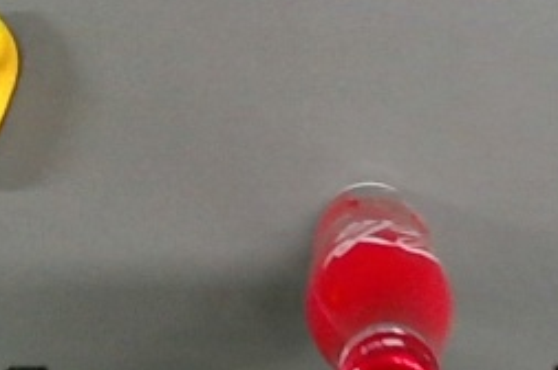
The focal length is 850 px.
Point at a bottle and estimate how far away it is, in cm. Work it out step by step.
Pixel: (376, 298)
Endpoints: (307, 314), (453, 314)
Size in the image = 453 - 307 = 146 px
Physical size ~ 4.5 cm
Distance = focal length * physical size / size in the image = 850 * 4.5 / 146 = 26.2 cm
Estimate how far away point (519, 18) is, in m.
0.39
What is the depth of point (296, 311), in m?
0.40
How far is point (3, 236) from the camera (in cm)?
39.2
